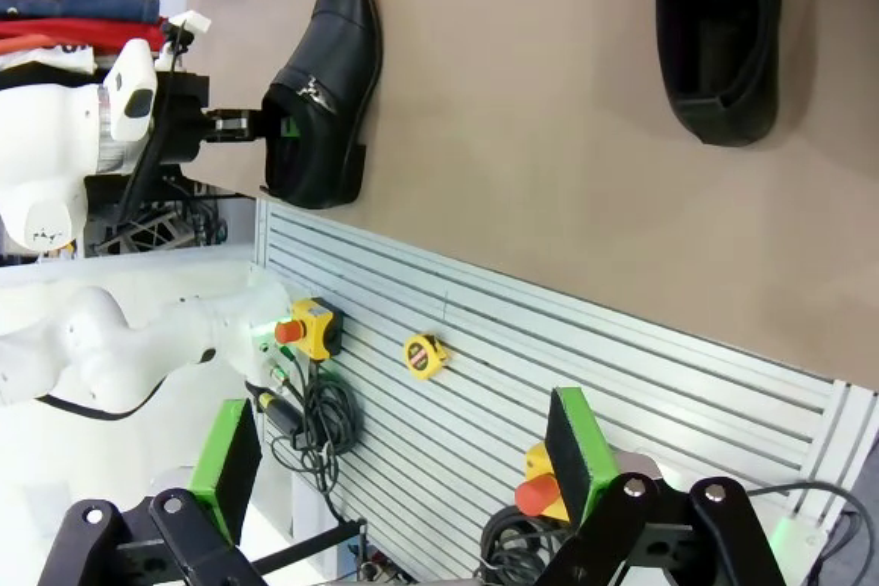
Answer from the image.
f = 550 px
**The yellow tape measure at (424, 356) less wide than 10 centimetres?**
yes

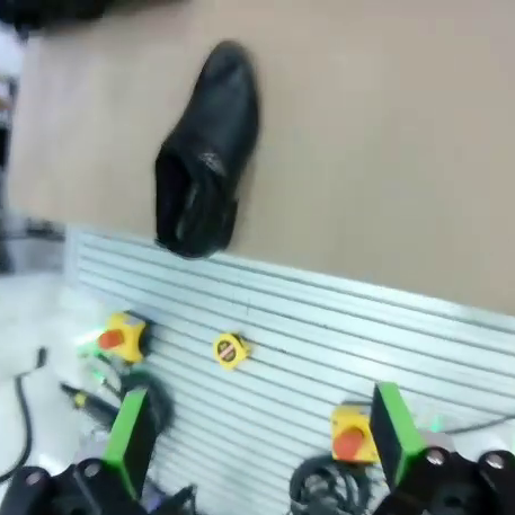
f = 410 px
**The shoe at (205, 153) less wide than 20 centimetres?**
yes

